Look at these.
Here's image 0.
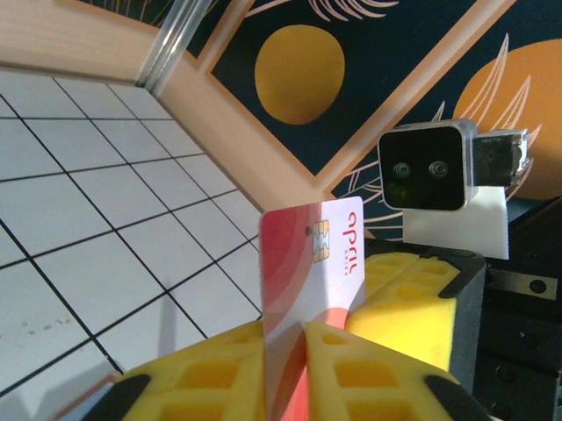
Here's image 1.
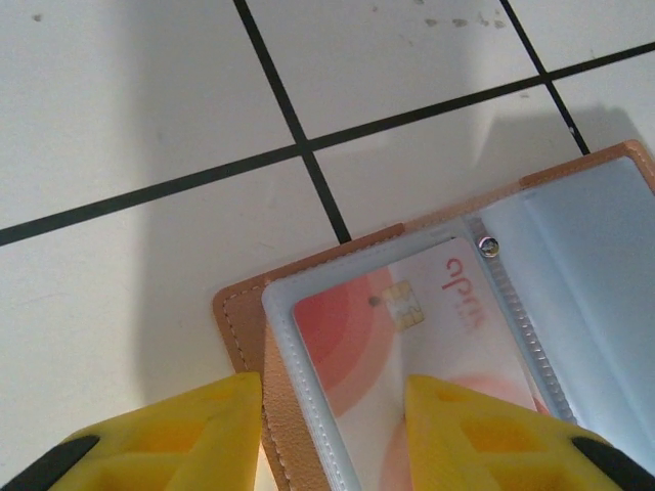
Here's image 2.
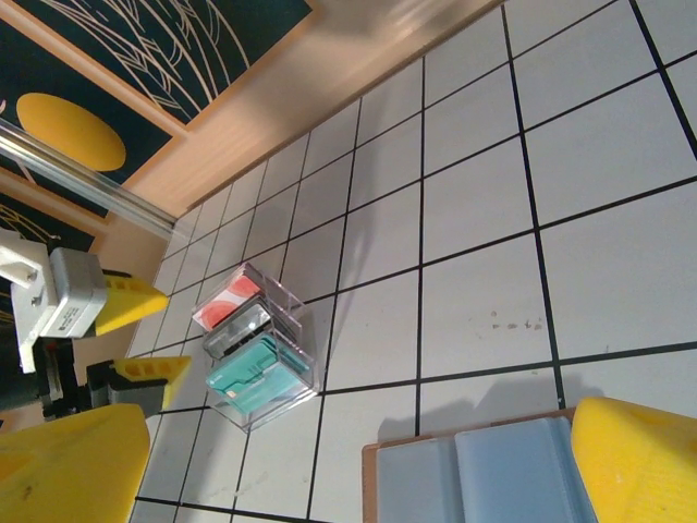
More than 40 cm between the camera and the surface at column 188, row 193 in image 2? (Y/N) Y
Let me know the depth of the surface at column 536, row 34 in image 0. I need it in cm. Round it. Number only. 49
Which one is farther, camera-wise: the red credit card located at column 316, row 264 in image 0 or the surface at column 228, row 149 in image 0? surface at column 228, row 149 in image 0
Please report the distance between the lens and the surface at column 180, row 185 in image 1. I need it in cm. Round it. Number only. 11
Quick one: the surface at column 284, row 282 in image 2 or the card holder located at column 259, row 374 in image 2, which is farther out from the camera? surface at column 284, row 282 in image 2
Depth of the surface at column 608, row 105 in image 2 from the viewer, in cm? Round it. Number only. 32
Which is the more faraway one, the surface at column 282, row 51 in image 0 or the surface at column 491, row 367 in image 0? surface at column 282, row 51 in image 0
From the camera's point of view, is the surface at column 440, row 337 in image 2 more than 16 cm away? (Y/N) Y
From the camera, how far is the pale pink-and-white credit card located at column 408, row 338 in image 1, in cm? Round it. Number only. 10
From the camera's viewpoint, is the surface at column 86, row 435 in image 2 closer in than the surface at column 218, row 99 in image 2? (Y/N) Y
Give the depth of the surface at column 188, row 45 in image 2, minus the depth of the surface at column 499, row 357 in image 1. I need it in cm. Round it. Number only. 48
